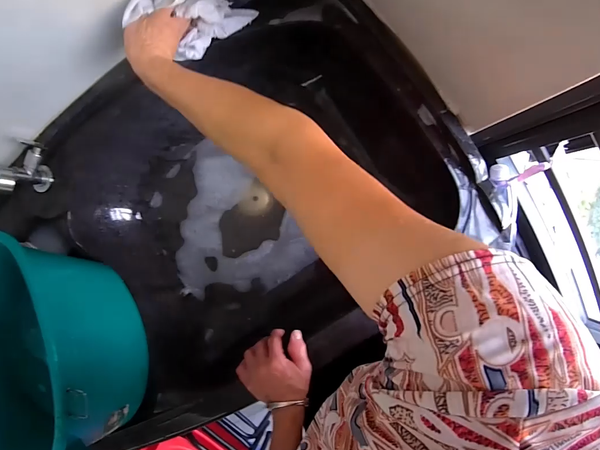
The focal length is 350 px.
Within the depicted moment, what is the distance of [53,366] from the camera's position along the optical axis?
0.950ft

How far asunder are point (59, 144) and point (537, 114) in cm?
72.7

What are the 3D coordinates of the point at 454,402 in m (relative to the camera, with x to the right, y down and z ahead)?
(0.069, 0.079, 0.131)

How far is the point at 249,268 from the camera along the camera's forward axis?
0.659 meters

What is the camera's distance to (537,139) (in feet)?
1.398

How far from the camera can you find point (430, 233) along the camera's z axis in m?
0.191

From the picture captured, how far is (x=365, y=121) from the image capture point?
540mm

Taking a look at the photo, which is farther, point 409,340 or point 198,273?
point 198,273

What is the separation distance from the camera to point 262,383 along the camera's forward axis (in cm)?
45.8

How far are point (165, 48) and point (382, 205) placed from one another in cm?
32.0

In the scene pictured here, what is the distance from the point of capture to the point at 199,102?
1.041 ft

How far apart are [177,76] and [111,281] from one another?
345mm

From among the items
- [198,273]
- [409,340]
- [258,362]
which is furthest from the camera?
[198,273]

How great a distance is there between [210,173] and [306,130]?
0.411m

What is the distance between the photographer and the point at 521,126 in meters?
0.421

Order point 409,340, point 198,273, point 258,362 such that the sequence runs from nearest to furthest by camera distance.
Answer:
point 409,340, point 258,362, point 198,273

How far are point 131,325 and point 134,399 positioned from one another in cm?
12.1

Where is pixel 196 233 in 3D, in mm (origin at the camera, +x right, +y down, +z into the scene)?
(-196, 18, 651)

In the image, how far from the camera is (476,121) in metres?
0.443

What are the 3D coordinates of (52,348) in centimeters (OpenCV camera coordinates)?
(-26.1, 14.3, 29.6)

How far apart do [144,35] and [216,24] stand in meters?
0.128
